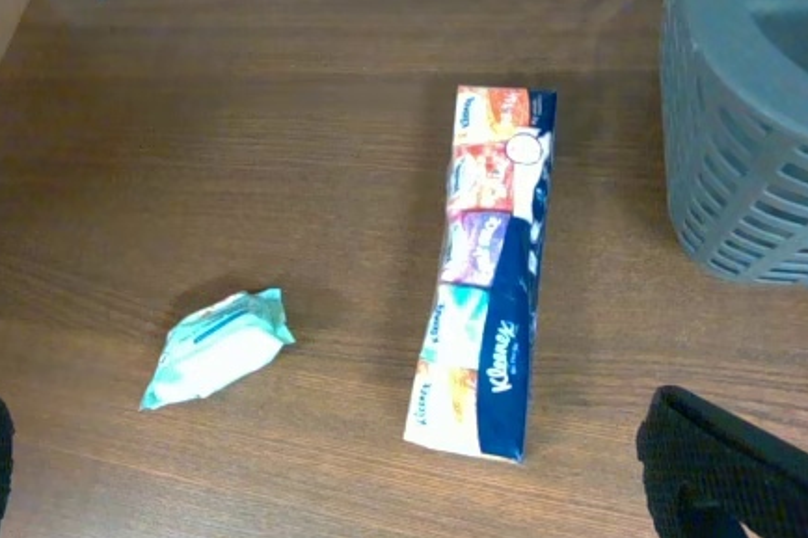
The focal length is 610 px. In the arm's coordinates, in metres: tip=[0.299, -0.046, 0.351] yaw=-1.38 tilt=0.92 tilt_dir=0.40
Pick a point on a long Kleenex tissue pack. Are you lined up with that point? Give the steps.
Long Kleenex tissue pack: at (470, 397)
Going straight down, the gripper lands at: (483, 475)
Gap right in the picture ≈ -0.001 m
Gap up in the picture ≈ 0.045 m
Picture right, in the arm's axes = (cos(yaw), sin(yaw)) = (cos(-1.38), sin(-1.38)) = (0.190, -0.982)
Picture up, in the arm's axes = (-sin(yaw), cos(yaw)) = (0.982, 0.190)
Move = gap right × picture right + gap up × picture up = -0.001 × (0.190, -0.982) + 0.045 × (0.982, 0.190) = (0.044, 0.010) m
Goal = tip + move = (0.299, -0.046) + (0.044, 0.010) = (0.343, -0.036) m
Distance to move = √(0.044² + 0.010²) = 0.045 m
Lined up (within 0.02 m)? 0.045 ≥ 0.02, so no
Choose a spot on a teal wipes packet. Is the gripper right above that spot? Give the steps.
Teal wipes packet: at (229, 337)
Going straight down, the gripper lands at: (483, 475)
Gap right in the picture ≈ -0.176 m
Gap up in the picture ≈ 0.093 m
Picture right, in the arm's axes = (cos(yaw), sin(yaw)) = (cos(-1.38), sin(-1.38)) = (0.190, -0.982)
Picture up, in the arm's axes = (-sin(yaw), cos(yaw)) = (0.982, 0.190)
Move = gap right × picture right + gap up × picture up = -0.176 × (0.190, -0.982) + 0.093 × (0.982, 0.190) = (0.058, 0.191) m
Goal = tip + move = (0.299, -0.046) + (0.058, 0.191) = (0.357, 0.145) m
Distance to move = √(0.058² + 0.191²) = 0.200 m
Lined up (within 0.02 m)? 0.200 ≥ 0.02, so no
